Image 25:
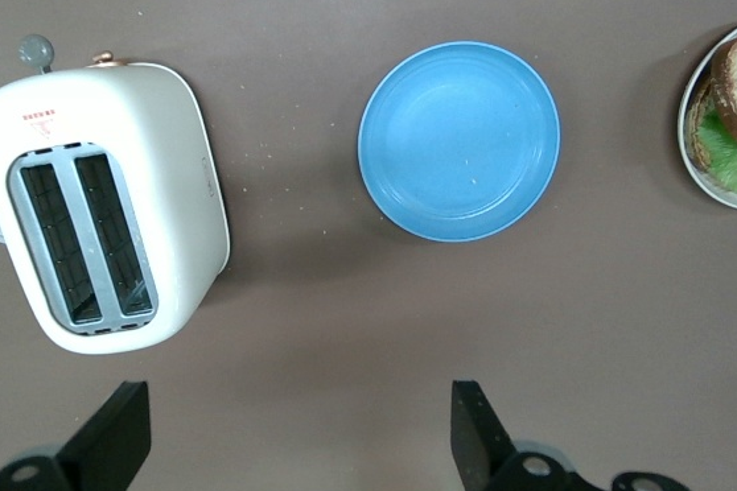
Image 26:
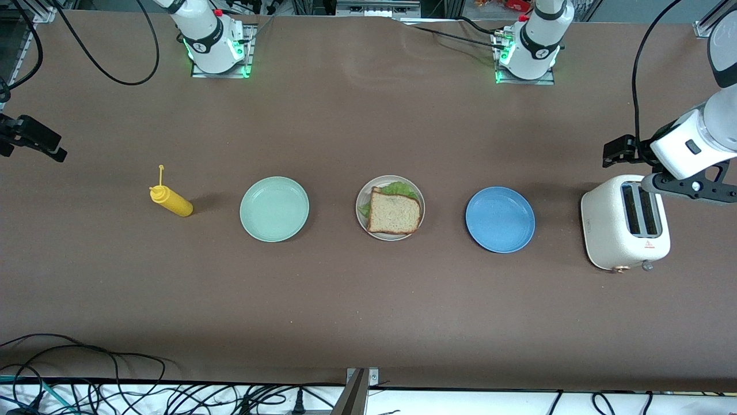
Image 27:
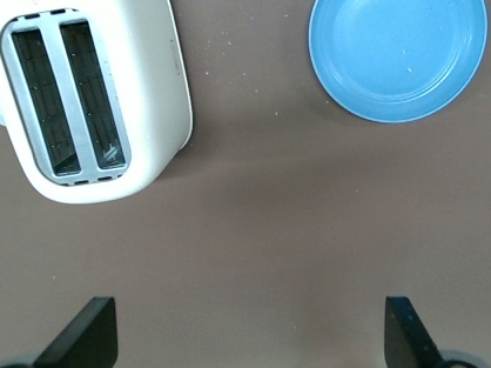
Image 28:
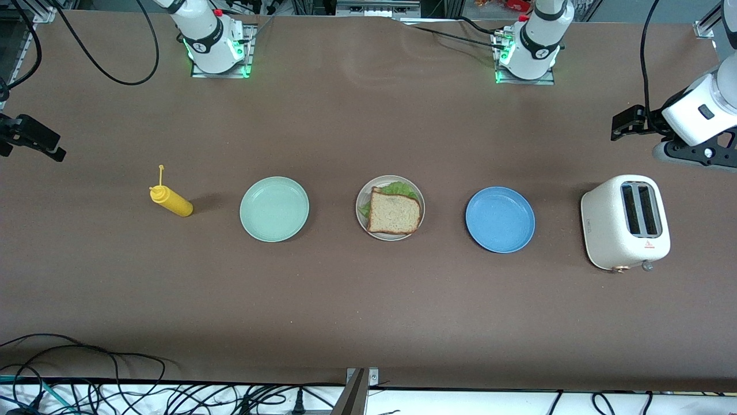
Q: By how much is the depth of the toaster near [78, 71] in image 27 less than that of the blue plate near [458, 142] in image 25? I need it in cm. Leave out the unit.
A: 12.5
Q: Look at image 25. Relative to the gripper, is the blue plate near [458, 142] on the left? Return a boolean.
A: False
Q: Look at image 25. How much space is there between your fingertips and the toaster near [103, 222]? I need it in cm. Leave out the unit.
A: 29.5
